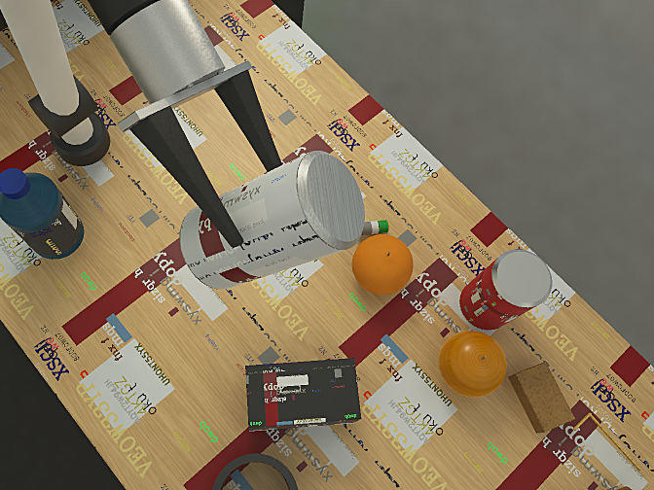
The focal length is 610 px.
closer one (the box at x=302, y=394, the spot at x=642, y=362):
box at x=302, y=394
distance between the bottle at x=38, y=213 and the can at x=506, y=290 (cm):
51.1
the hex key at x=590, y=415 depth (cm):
74.8
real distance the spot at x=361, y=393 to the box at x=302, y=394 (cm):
10.1
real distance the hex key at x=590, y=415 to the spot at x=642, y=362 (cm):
10.2
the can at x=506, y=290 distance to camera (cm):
66.4
